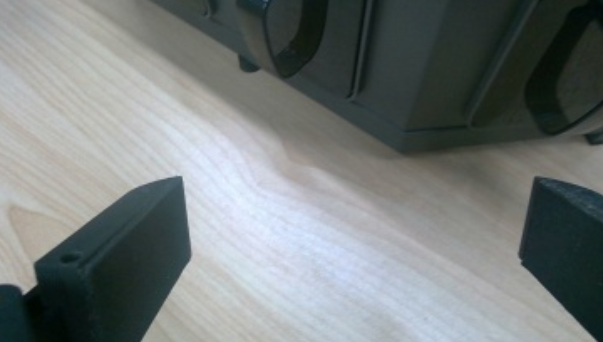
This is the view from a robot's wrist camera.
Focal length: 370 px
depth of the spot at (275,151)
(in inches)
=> ~8.1 inches
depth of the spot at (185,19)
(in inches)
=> ~9.8 inches
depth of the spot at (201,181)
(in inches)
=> ~7.8 inches
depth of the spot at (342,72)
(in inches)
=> ~6.7 inches
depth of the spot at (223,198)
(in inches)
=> ~7.6 inches
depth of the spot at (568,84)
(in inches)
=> ~5.8 inches
